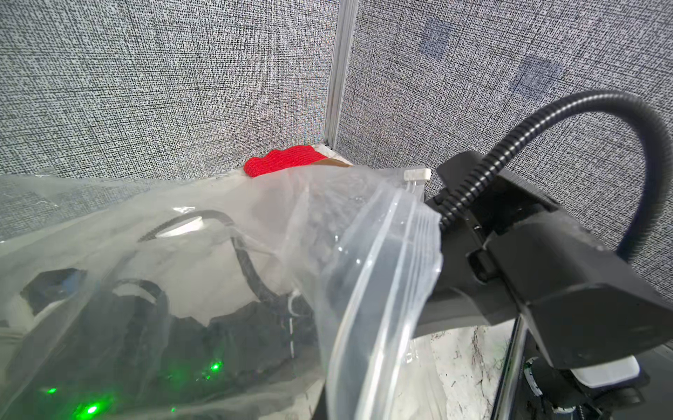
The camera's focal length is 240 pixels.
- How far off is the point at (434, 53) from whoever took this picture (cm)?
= 56.2
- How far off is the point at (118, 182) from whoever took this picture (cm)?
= 47.0
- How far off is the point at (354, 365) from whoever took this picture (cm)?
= 7.5
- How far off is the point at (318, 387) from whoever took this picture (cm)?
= 25.5
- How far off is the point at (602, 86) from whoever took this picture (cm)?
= 41.6
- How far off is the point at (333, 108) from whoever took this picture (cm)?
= 80.3
